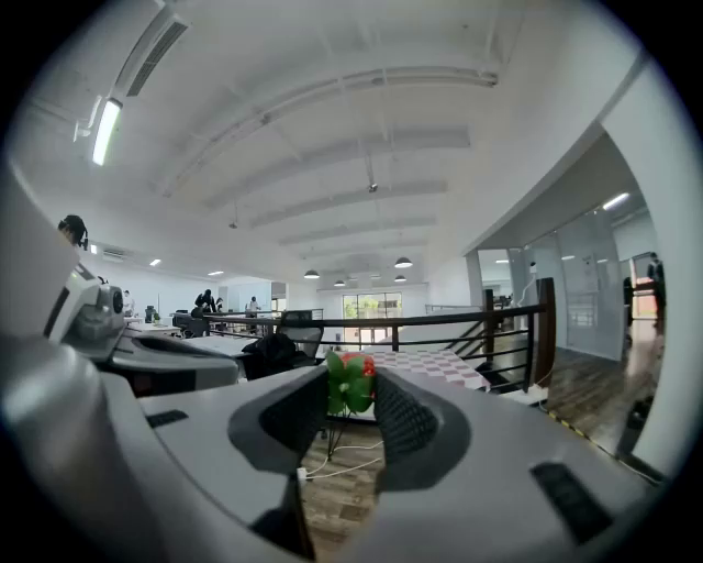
depth order the spot at pixel 299,256 vs the spot at pixel 469,350 - farther - The spot at pixel 299,256
camera-nearest of the spot at pixel 336,197 and the spot at pixel 484,295 - The spot at pixel 484,295
distance between the spot at pixel 250,155 and the spot at pixel 336,197 - 2.10m
the spot at pixel 448,212 distance to camera - 3.68m
the spot at pixel 411,163 vs the spot at pixel 250,155 nearer - The spot at pixel 250,155
